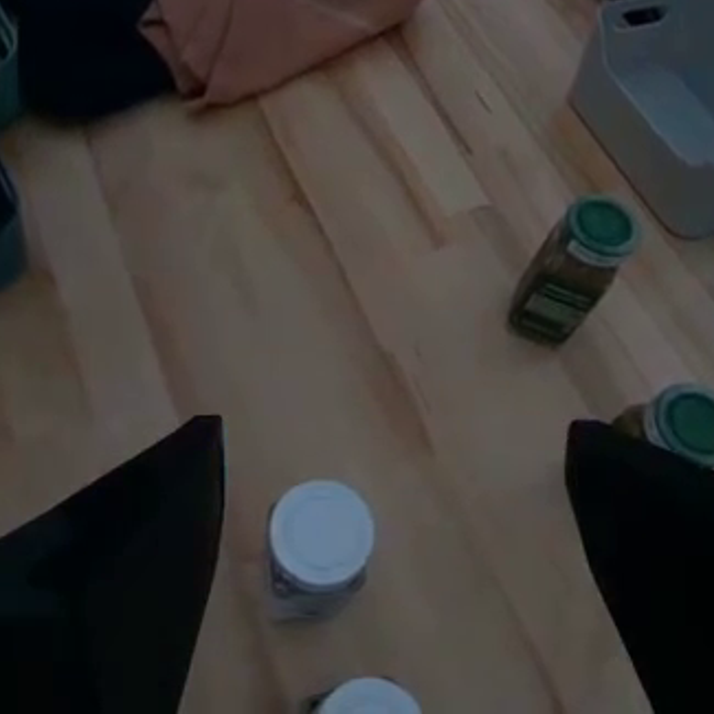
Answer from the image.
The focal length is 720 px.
line length the green-lidded jar @ <594, 238> to the lid @ <321, 517>:
22.6 centimeters.
